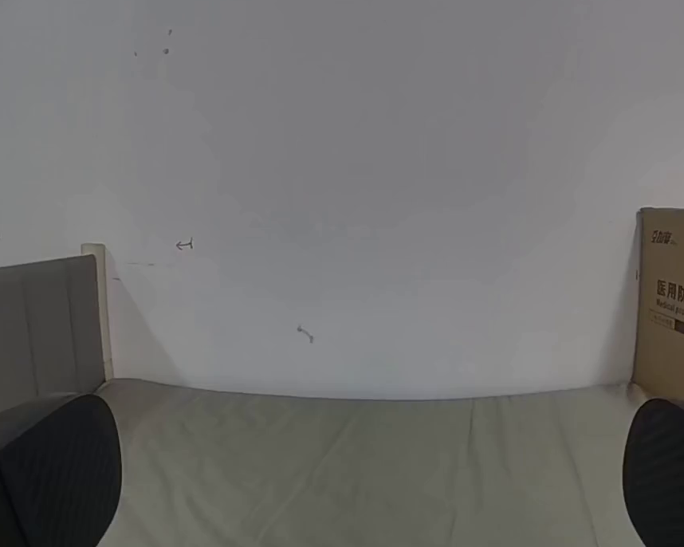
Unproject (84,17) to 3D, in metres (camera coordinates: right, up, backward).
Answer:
(-0.834, 0.754, -1.124)

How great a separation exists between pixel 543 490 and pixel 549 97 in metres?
0.944

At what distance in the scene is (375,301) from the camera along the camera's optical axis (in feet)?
3.831

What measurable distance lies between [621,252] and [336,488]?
944mm

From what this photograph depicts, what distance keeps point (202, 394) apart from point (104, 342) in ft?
1.071

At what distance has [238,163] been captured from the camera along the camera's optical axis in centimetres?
114.8

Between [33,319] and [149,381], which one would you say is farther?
[149,381]

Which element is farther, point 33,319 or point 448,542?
point 33,319

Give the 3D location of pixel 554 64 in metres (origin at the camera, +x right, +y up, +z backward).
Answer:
(0.575, 0.545, -1.037)

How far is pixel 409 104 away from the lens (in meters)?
1.090

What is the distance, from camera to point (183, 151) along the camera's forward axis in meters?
1.156

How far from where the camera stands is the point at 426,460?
0.848 m

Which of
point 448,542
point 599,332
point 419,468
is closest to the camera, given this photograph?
point 448,542

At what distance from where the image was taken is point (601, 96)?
3.400ft

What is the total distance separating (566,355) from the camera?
114.9cm

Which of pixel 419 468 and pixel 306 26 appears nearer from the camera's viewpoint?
pixel 419 468

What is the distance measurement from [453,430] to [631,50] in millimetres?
1131

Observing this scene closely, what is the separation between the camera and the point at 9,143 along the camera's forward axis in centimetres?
119.8

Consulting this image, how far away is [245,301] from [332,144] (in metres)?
0.472

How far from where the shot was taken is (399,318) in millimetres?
1168

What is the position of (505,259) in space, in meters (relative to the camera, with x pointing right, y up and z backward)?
(0.420, 0.027, -1.127)

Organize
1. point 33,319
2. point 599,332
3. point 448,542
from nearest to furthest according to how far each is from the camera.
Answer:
1. point 448,542
2. point 33,319
3. point 599,332

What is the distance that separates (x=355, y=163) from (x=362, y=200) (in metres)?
0.095
